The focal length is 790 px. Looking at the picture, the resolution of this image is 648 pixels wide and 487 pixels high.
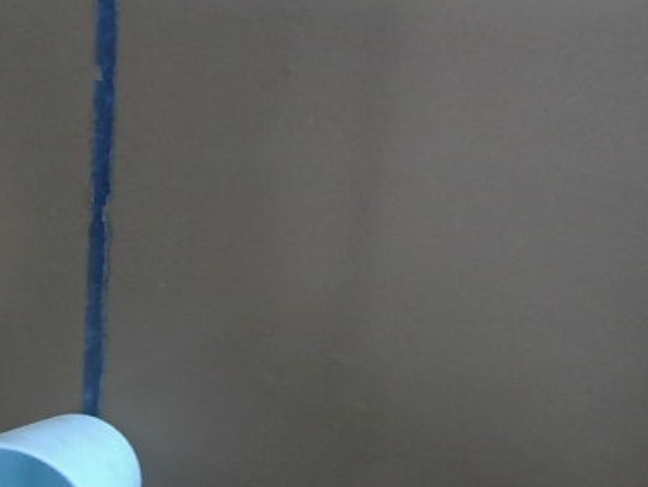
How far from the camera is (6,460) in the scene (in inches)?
12.92

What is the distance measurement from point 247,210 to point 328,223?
3.5cm

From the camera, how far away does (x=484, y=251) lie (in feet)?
1.103

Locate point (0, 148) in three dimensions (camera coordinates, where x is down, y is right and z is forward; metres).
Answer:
(-0.042, -0.142, 0.340)

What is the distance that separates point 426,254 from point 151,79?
0.457 feet

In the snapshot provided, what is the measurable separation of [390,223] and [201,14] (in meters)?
0.120

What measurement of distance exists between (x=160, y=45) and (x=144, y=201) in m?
0.068

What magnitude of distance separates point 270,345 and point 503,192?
4.61 inches

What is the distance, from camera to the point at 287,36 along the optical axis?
33.5cm

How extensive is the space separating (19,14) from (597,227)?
0.860 feet

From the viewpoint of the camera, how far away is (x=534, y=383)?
0.338 metres

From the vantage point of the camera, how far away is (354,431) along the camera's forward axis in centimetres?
34.1

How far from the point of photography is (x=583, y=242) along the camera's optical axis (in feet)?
1.098

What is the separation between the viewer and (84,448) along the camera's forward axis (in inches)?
11.62

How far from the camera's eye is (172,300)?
0.341m

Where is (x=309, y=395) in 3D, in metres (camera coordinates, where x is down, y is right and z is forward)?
(0.065, -0.006, 0.341)

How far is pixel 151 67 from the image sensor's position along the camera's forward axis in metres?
0.337

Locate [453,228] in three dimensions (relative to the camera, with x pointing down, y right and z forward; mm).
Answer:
(-6, 54, 336)
